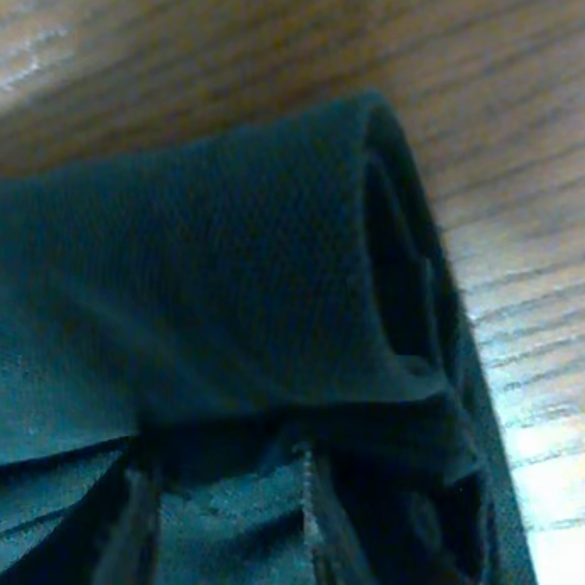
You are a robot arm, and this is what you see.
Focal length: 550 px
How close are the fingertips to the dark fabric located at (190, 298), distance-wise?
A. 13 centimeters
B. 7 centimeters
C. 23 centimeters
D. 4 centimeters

D

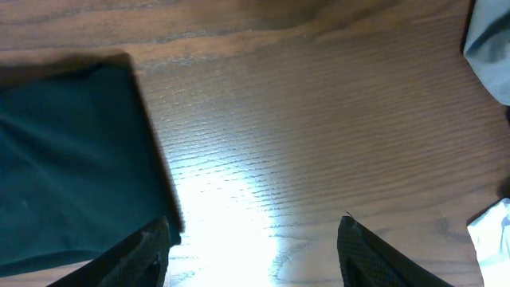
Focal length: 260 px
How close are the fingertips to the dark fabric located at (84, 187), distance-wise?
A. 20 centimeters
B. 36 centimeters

A

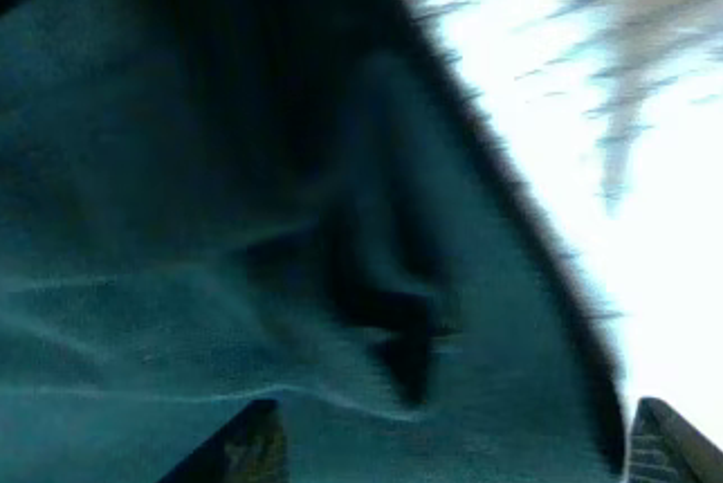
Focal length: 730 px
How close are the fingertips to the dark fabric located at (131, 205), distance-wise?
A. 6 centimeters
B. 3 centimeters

A

